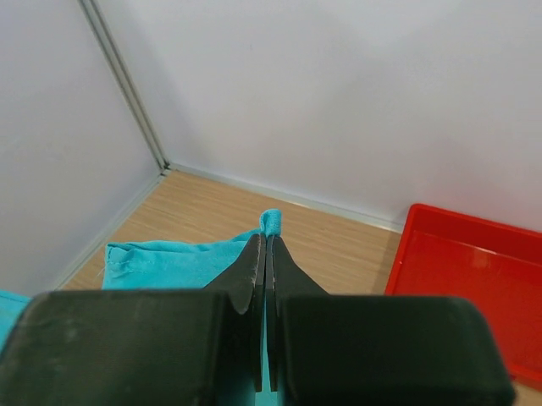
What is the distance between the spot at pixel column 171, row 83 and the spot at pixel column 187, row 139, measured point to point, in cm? Close to 18 cm.
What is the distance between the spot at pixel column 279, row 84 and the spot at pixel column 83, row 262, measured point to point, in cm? Close to 66 cm.
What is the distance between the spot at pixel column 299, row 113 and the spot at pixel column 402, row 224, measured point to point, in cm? Close to 37 cm.
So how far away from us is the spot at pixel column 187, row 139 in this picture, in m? I'd say 0.94 m.
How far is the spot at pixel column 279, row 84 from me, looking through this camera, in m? Depth: 0.67 m.
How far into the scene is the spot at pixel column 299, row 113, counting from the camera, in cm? Somewhere near 71 cm.
